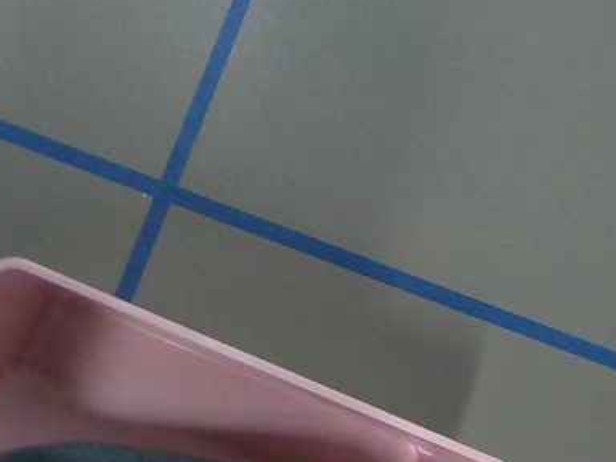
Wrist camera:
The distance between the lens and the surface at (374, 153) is 44 cm.
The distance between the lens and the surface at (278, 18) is 44 cm.
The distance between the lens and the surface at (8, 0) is 41 cm.
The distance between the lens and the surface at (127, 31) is 42 cm.
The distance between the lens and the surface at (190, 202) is 42 cm.
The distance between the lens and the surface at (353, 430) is 42 cm.
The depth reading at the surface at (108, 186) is 41 cm.
